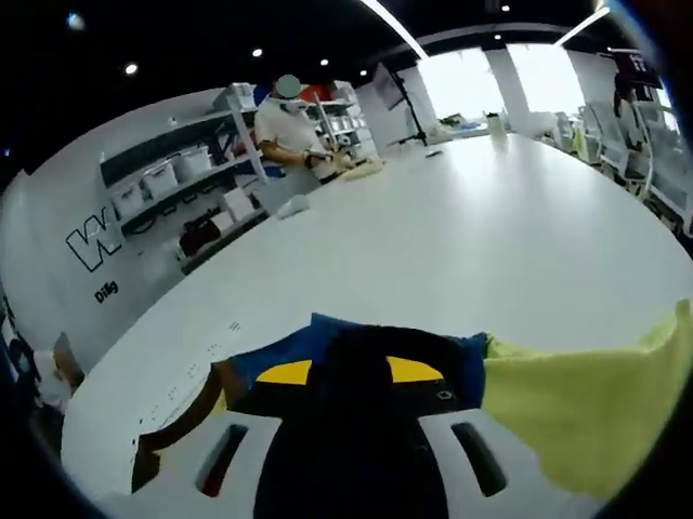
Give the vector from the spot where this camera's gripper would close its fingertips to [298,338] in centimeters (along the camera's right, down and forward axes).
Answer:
(-4.5, 2.0, 6.8)

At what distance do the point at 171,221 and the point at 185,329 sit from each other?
7.287 ft

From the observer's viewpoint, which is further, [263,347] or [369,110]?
[369,110]

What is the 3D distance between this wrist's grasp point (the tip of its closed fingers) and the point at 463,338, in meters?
0.076

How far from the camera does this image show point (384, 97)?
1.718 meters

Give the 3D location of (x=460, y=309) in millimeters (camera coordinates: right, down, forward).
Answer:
(86, 40, 164)

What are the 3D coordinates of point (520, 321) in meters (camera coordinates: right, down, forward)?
(0.120, 0.044, 0.127)

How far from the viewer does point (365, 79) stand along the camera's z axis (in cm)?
429.7

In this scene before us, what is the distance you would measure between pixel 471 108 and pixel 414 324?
5.808m

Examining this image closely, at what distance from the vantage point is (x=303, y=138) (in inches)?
50.46

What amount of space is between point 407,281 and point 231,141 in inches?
119.88

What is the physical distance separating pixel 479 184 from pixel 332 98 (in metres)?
4.555

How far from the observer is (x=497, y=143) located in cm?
82.4

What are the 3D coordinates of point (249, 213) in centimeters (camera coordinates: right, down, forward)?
(-99.9, -45.1, 206.7)

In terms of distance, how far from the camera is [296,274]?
0.333 meters

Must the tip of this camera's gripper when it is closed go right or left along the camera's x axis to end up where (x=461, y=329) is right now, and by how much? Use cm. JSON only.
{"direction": "right", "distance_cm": 8.2}

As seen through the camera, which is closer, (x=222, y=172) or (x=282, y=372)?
(x=282, y=372)

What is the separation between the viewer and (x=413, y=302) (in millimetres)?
194

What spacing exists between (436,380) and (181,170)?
2156mm

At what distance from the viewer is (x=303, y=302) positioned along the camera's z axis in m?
0.259

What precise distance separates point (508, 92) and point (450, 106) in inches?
62.32

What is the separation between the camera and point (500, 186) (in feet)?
1.152

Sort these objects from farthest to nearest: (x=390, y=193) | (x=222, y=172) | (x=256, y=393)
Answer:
(x=222, y=172) > (x=390, y=193) > (x=256, y=393)

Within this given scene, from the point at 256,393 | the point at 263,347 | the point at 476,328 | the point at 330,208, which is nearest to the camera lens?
the point at 256,393

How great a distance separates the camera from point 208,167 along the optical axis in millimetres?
1636

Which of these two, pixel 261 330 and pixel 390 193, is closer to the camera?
pixel 261 330

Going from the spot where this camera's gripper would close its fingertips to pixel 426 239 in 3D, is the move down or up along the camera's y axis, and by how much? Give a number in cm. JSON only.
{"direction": "up", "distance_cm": 7.6}
